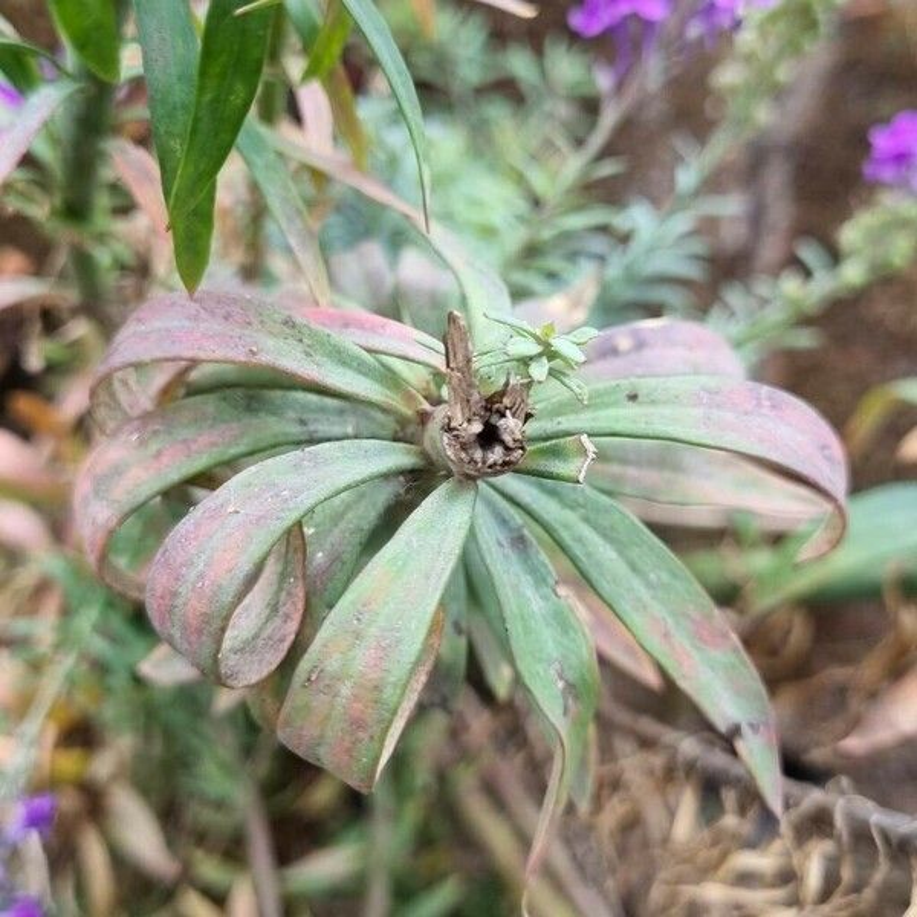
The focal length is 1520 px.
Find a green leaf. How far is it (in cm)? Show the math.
Position in the image: (541, 647)
Edges: (511, 476), (538, 864)
Size in the image = sqrt((538 - 511)^2 + (864 - 476)^2) = 389 px
Physical size: about 7.4 cm
Depth = focal length * physical size / size in the image = 1520 * 7.4 / 389 = 28.9 cm
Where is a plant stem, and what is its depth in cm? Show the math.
Position in the image: (86, 184)
Edges: (77, 61), (104, 324)
Size in the image = sqrt((104 - 77)^2 + (324 - 61)^2) = 264 px
Physical size: about 5.9 cm
Depth = focal length * physical size / size in the image = 1520 * 5.9 / 264 = 34.0 cm
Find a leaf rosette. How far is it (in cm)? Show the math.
Position in the image: (436, 512)
Edges: (81, 482), (827, 543)
Size in the image = sqrt((827 - 81)^2 + (543 - 482)^2) = 748 px
Physical size: about 14.1 cm
Depth = focal length * physical size / size in the image = 1520 * 14.1 / 748 = 28.7 cm
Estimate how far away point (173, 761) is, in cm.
45.2
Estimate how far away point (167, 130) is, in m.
0.266
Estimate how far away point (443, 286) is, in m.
0.349
